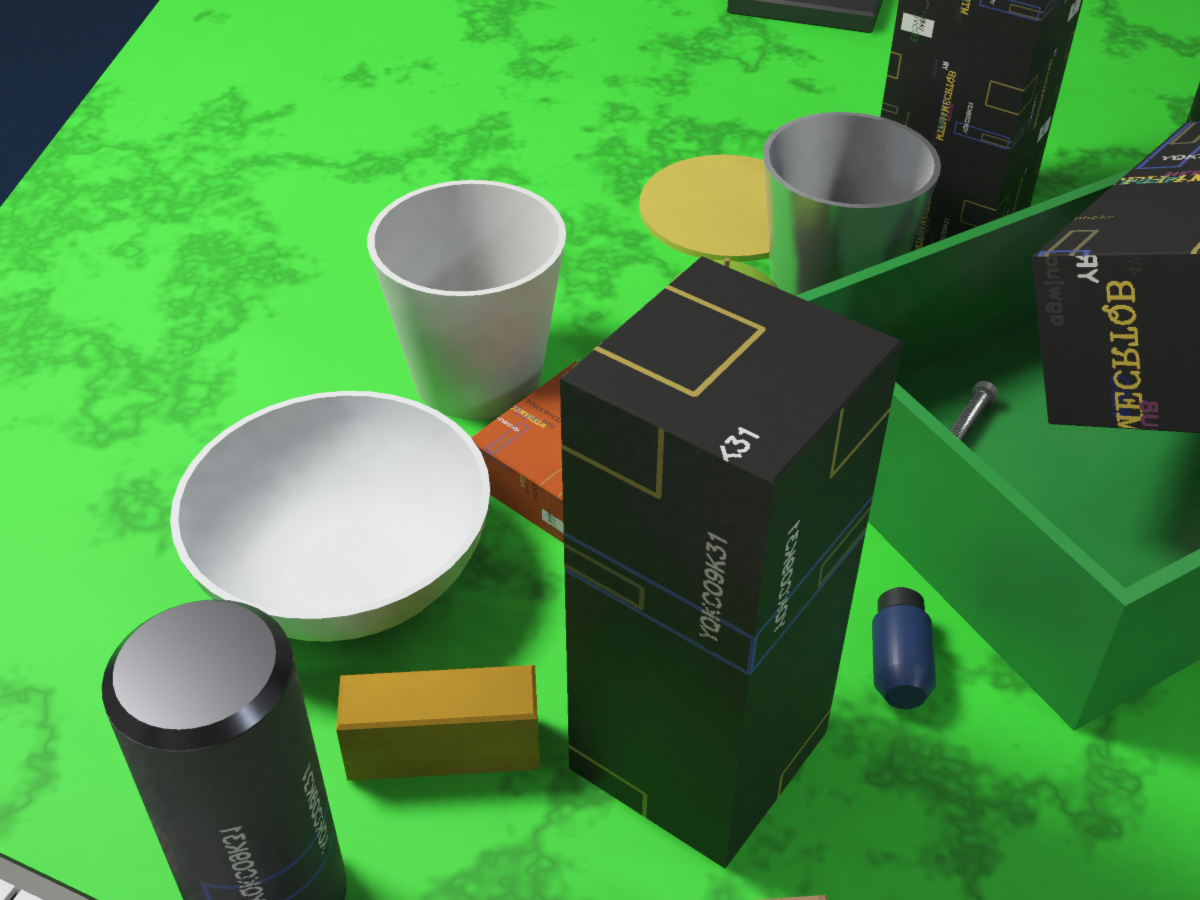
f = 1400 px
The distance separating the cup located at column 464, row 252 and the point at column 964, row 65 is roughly 25.7 cm.
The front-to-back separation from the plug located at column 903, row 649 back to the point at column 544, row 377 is 15.0 cm.
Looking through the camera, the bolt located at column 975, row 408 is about 65.2 cm away.
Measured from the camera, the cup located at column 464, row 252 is 67.8 cm away.
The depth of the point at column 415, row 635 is 57.1 cm.
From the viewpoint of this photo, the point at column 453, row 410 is 66.1 cm away.
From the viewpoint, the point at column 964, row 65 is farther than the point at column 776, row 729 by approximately 20.3 cm.
